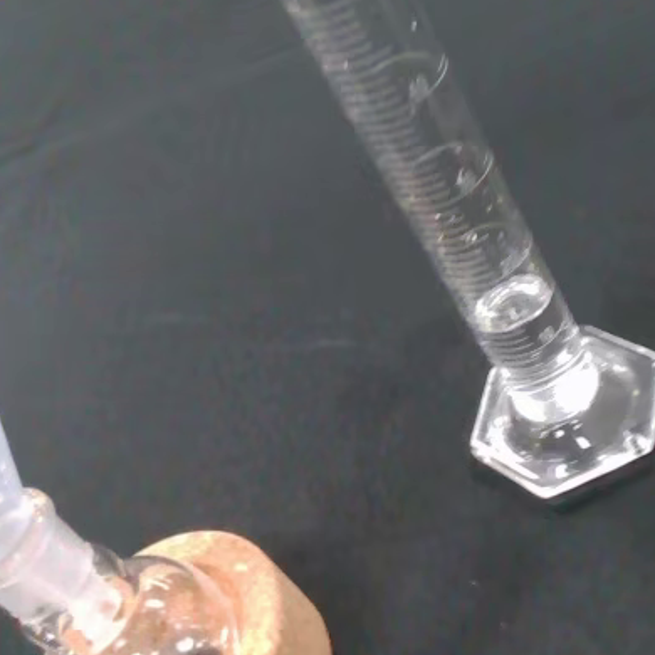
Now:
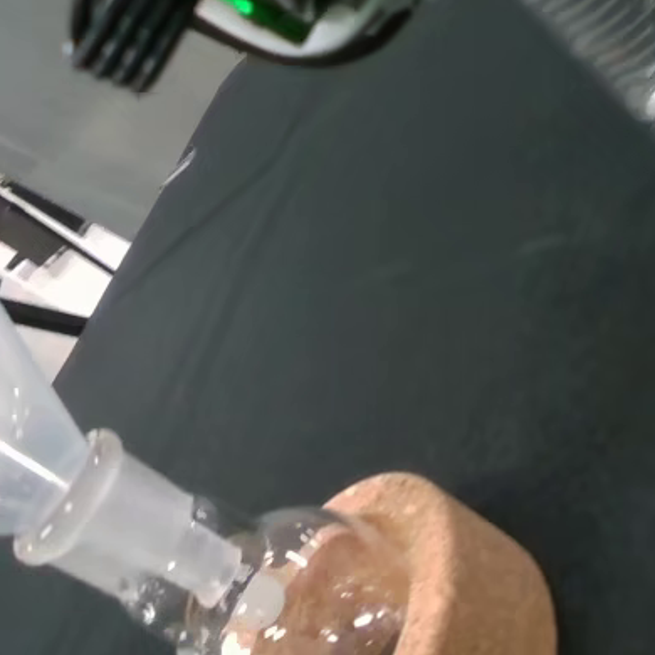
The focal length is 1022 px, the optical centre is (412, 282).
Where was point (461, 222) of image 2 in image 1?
[255, 294]
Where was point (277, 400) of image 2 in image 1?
[50, 411]
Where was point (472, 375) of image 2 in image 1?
[264, 442]
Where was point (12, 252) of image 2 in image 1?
out of view
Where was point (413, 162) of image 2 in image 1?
[205, 214]
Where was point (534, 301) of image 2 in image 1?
[325, 392]
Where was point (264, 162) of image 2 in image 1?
[20, 141]
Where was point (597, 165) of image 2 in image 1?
[385, 288]
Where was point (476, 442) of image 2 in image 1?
[266, 502]
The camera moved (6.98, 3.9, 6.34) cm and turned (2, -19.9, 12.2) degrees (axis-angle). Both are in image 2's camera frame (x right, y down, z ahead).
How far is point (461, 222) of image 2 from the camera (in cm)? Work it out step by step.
Match in image 1: (255, 294)
Lens distortion: small
With the camera's turn undone = (255, 294) rotated by (-2, 19.9, -12.2) degrees = (621, 325)
Shift in x = 621 - 461 = 160 px
Pixels from centre = 621 - 412 = 209 px
Depth = (focal length * move right - pixels from centre * move ahead) / shift = (1022 * 6.98 - 209 * 6.34) / 160 = (7133.56 - 1325.06) / 160 = 5808.5 / 160 = 36.3 cm
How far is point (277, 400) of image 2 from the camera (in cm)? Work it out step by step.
Match in image 1: (50, 411)
Lens distortion: small
With the camera's turn undone = (50, 411) rotated by (-2, 19.9, -12.2) degrees = (452, 473)
Shift in x = 452 - 277 = 175 px
Pixels from centre = 452 - 412 = 40 px
Depth = (focal length * move right - pixels from centre * move ahead) / shift = (1022 * 6.98 - 40 * 6.34) / 175 = (7133.56 - 253.6) / 175 = 6879.96 / 175 = 39.3 cm
